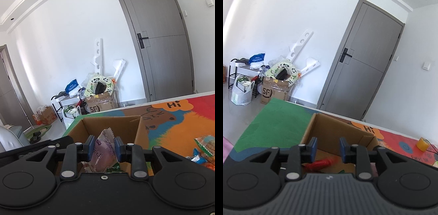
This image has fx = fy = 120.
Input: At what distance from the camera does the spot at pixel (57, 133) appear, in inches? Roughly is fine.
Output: 75
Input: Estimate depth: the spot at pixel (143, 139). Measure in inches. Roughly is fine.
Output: 8
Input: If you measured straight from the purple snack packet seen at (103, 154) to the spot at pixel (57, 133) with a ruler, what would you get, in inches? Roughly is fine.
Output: 79
